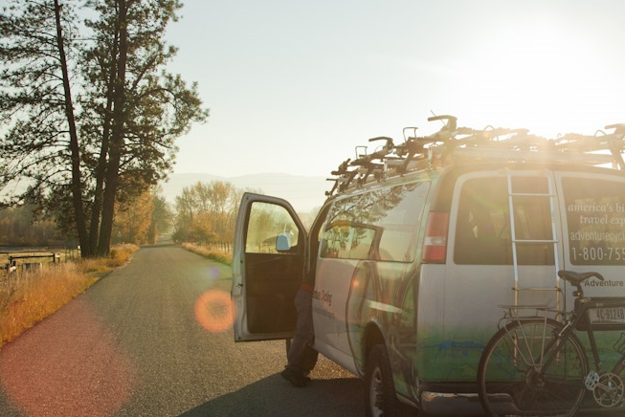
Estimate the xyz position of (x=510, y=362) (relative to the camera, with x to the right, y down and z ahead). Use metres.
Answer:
(1.34, 1.04, 4.42)

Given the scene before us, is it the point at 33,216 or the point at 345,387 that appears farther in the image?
the point at 33,216

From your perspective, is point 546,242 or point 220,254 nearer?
point 546,242

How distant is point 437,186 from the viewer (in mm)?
4695

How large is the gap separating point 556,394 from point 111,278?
24.9 meters

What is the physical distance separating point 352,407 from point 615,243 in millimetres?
3203

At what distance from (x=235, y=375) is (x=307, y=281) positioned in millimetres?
1478

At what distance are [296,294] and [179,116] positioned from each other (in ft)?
82.6

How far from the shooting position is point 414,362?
449cm

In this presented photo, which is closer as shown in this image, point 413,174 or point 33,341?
point 413,174

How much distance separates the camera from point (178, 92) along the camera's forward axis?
32.1 metres

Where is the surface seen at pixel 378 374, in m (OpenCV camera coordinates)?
(0.54, 1.33, 5.36)

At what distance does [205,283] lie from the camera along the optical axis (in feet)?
78.3

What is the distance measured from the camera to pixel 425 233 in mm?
4557

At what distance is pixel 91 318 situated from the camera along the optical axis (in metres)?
14.1

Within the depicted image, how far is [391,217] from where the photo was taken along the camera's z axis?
5481 mm

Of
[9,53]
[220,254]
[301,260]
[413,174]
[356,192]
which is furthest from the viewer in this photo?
[220,254]

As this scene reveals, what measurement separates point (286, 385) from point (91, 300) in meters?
11.9

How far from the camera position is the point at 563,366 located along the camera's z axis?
4.46m

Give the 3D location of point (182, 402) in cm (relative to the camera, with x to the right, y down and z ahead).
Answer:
(-129, 195, 694)

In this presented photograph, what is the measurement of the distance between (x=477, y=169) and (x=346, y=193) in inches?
115

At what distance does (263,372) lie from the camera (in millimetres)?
8524

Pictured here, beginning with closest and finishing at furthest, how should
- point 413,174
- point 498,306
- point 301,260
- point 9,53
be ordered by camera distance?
point 498,306 < point 413,174 < point 301,260 < point 9,53
